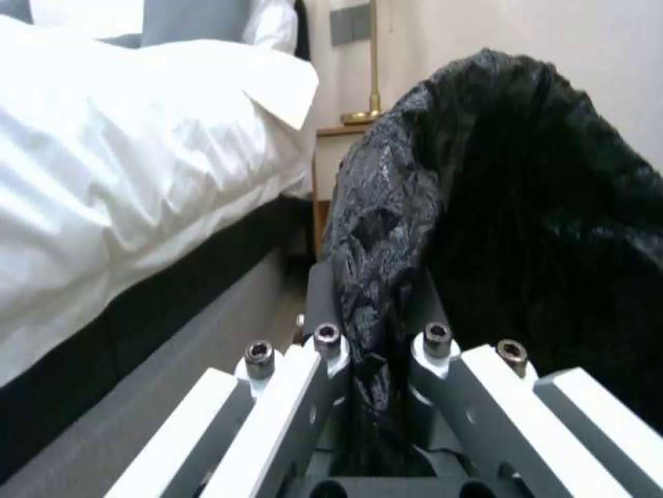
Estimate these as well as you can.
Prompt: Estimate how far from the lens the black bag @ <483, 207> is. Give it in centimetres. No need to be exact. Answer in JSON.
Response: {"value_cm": 19}

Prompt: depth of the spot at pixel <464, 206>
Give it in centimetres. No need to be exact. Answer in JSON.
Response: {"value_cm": 19}

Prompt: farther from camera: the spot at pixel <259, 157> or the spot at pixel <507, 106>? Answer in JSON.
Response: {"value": "spot at pixel <259, 157>"}

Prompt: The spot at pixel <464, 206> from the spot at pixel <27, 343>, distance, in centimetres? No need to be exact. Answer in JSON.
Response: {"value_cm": 40}

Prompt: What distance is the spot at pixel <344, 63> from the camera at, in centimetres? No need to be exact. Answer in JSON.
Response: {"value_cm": 127}

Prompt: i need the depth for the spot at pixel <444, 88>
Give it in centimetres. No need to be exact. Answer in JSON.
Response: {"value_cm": 14}

